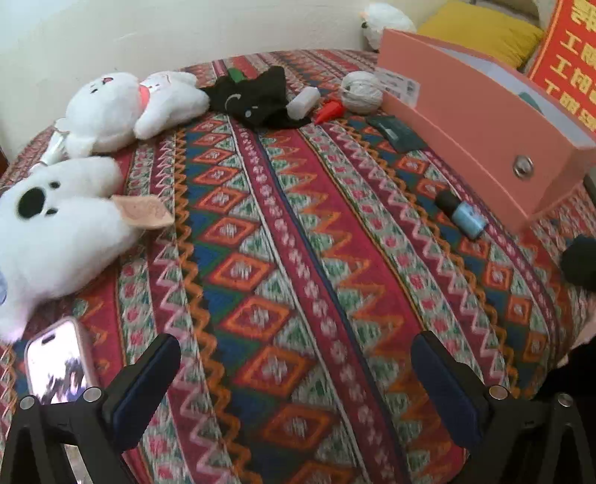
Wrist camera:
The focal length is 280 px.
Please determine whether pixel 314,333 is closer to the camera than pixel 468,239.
Yes
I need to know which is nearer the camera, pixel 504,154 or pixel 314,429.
Pixel 314,429
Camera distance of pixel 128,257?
20.3 cm
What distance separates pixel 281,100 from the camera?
32.1 cm
